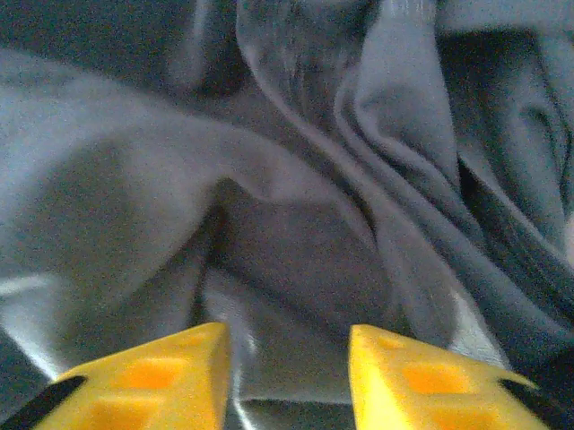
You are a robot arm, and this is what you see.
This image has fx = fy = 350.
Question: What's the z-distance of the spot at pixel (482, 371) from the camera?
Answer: Approximately 6.7cm.

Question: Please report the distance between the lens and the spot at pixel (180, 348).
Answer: It's 7.5cm away.

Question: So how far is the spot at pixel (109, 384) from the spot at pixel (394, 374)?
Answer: Looks like 5.2cm.

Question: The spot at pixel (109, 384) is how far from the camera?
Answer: Somewhere near 6.2cm.

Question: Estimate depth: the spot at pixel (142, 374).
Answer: Roughly 7.2cm from the viewpoint.

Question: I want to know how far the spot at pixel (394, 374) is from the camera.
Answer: Estimated at 6.6cm.

